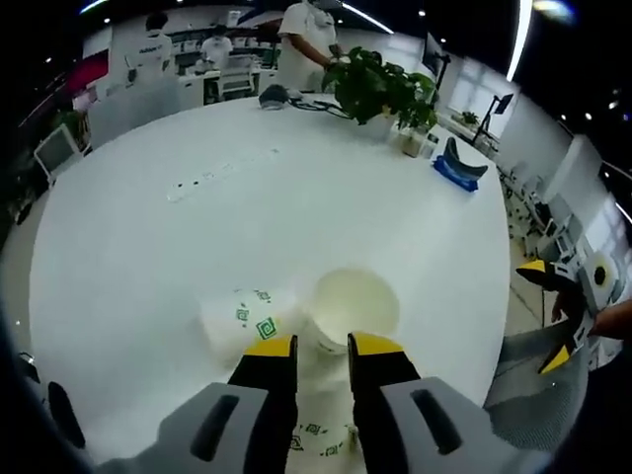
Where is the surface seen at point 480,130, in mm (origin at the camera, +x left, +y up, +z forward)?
(-2060, 1365, 1844)

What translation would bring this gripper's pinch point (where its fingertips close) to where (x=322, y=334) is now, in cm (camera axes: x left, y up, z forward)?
(-0.4, -2.0, 1.5)

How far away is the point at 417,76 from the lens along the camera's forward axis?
465mm

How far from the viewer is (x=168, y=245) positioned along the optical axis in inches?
9.26

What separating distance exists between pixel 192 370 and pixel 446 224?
49.9 centimetres

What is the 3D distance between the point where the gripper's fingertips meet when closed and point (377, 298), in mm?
61

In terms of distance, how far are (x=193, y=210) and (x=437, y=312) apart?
39.9cm

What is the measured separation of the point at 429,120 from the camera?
52.2 cm

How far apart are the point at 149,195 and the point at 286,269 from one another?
0.997 feet

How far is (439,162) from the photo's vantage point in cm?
58.8

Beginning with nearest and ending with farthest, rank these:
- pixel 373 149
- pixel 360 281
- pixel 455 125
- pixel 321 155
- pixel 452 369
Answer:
pixel 360 281 < pixel 452 369 < pixel 321 155 < pixel 373 149 < pixel 455 125

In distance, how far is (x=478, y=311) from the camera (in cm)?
25.8

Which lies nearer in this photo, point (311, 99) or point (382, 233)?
point (382, 233)

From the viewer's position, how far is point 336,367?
186 mm

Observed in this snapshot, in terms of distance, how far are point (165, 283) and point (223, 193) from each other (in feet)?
0.600

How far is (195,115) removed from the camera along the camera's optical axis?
58.4cm

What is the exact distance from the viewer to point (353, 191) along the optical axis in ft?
1.298

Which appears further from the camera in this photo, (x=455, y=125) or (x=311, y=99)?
(x=455, y=125)

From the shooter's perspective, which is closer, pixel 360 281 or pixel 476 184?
pixel 360 281

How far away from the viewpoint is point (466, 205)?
0.486m

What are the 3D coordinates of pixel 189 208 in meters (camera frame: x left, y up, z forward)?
(0.212, 0.045, 0.286)

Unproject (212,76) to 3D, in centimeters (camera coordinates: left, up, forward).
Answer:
(128.7, 190.6, 168.6)

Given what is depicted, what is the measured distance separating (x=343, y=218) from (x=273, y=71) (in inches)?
117.25

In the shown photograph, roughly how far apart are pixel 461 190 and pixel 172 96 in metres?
2.628

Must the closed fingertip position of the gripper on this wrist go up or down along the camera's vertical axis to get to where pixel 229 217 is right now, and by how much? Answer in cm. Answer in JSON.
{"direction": "up", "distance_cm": 7.9}

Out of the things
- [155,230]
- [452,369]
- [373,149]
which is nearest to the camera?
[452,369]

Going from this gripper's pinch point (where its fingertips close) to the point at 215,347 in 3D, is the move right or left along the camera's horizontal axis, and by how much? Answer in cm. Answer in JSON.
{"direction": "left", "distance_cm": 7.5}
